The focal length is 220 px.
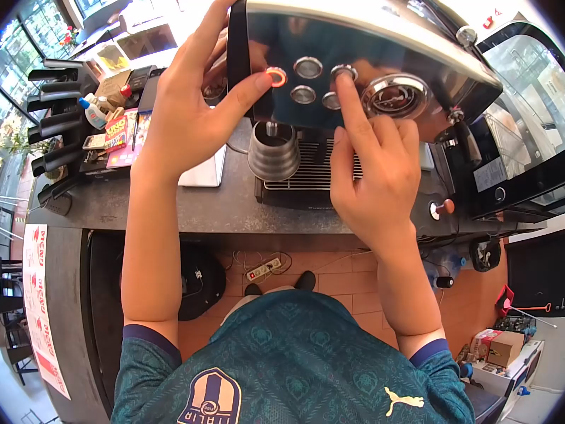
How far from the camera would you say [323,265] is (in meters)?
1.383

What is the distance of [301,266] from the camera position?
1368 millimetres

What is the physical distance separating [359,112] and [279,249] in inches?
49.79

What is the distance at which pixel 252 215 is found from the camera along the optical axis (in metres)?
0.558

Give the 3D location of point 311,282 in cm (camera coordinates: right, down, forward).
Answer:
(18.1, 43.8, 130.2)

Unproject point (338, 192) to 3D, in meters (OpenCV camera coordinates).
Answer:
(0.049, -0.017, 0.188)

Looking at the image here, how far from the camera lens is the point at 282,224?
0.555 m

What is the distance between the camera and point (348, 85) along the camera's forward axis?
5.56 inches

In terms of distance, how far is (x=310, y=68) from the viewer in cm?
14.2

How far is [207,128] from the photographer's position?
5.84 inches

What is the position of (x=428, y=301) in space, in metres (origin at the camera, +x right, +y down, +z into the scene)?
(0.204, 0.120, 0.231)

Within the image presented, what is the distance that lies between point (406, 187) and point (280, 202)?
0.321m

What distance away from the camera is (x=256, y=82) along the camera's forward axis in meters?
0.151

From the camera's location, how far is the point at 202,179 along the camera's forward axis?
1.716 ft
